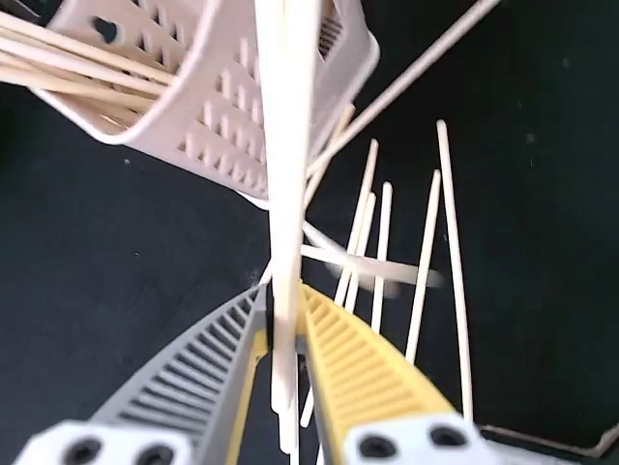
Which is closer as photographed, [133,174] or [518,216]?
[518,216]

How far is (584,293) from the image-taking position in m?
0.257

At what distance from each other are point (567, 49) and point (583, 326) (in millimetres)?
172

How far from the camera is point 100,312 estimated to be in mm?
371

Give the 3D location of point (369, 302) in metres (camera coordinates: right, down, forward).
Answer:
(0.048, 0.051, 0.297)

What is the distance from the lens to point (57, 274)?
1.290 feet

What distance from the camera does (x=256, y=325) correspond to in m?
0.111

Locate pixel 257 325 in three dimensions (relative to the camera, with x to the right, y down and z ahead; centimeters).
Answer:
(-1.0, 2.5, 11.1)

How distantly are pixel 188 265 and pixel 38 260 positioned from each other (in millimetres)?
160

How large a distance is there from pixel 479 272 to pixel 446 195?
0.054 meters

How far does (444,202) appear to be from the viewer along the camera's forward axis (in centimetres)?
29.1

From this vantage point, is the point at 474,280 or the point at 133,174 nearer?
the point at 474,280

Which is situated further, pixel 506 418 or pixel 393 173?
pixel 393 173

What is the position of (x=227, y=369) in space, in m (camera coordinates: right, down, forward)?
(-0.015, 0.030, 0.092)

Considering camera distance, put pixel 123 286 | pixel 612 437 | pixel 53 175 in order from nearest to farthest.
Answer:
pixel 612 437
pixel 123 286
pixel 53 175

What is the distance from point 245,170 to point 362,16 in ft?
0.433

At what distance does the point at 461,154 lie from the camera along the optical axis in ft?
0.957

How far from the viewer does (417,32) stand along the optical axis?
0.315m

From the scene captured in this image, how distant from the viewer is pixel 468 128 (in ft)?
0.960

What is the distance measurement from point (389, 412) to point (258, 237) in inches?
10.07

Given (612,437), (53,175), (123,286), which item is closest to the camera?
(612,437)

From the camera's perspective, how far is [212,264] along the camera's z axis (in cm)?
34.2

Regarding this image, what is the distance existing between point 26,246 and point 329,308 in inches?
15.49
